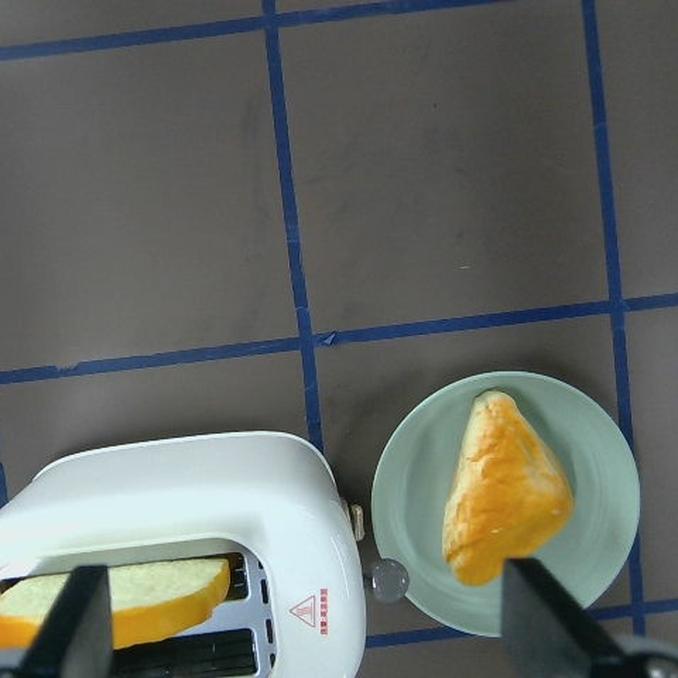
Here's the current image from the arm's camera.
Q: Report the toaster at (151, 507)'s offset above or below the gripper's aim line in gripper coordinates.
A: down 1.9 inches
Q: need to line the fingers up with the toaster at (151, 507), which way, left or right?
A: left
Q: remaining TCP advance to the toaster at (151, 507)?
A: approximately 7.3 inches
